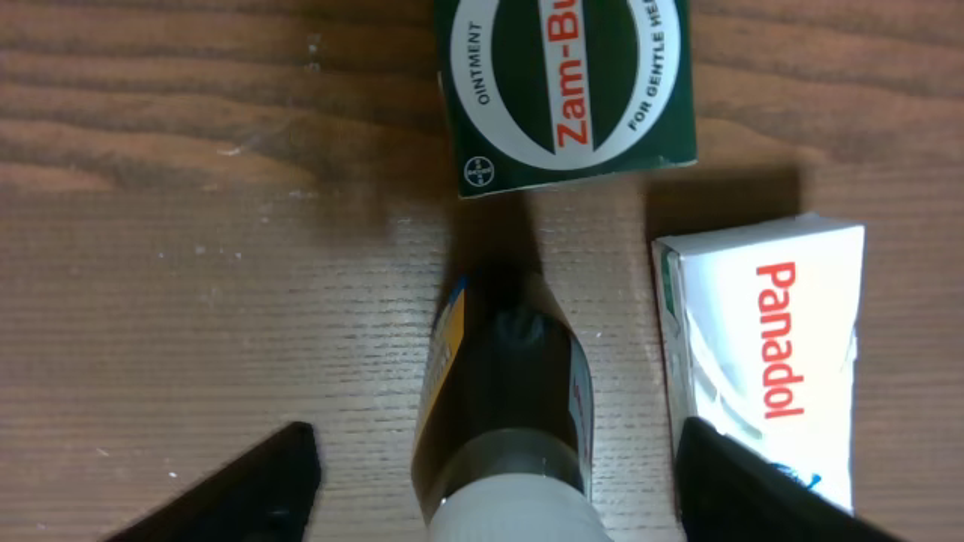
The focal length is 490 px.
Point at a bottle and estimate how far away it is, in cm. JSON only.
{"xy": [503, 434], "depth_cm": 8.0}
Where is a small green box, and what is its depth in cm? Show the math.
Location: (567, 77)
Edge pixels: (446, 99), (690, 83)
Apparent size = √((690 - 446)² + (99 - 83)²) = 245 px
Actual size ≈ 6.0 cm
Distance from the camera = focal length × actual size / apparent size = 490 × 6.0 / 245 = 12.0 cm
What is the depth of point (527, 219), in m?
0.154
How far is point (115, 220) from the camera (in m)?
0.148
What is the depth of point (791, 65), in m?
0.145
